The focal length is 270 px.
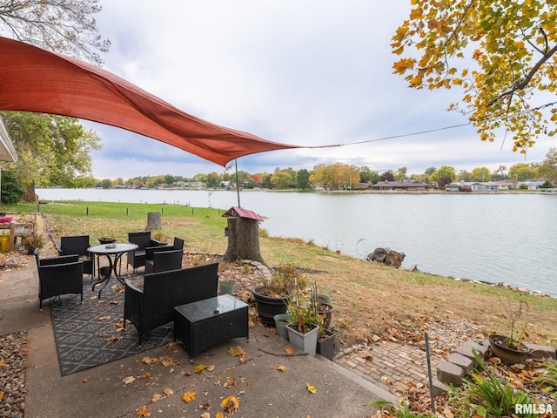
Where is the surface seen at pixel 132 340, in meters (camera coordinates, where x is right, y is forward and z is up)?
(-1.53, 2.86, -1.38)

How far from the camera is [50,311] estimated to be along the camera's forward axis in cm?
354

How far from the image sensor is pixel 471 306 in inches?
224

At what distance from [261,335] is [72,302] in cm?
284

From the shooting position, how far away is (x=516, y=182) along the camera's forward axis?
76000mm

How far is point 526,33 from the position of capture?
9.82ft

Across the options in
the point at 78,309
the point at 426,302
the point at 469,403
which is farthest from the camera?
the point at 426,302

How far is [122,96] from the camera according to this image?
258 cm

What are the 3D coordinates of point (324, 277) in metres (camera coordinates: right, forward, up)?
(1.16, 6.92, -1.74)

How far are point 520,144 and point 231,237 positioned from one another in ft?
18.4

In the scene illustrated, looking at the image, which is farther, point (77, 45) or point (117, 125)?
point (77, 45)

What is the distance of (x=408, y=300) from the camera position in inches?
219

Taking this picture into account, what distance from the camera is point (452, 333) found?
398cm

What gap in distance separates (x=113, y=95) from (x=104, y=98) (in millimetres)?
198

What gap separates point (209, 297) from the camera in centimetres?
321

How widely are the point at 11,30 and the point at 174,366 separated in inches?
344

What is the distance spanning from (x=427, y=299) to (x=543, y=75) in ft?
14.7

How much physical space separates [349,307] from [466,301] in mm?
3506

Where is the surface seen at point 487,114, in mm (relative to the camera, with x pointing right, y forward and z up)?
(3323, 4312, 1499)

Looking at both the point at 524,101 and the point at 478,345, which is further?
the point at 524,101

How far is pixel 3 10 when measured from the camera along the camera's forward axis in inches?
231

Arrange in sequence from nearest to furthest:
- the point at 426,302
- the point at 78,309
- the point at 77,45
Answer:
the point at 78,309 < the point at 426,302 < the point at 77,45

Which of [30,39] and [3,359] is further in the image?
[30,39]
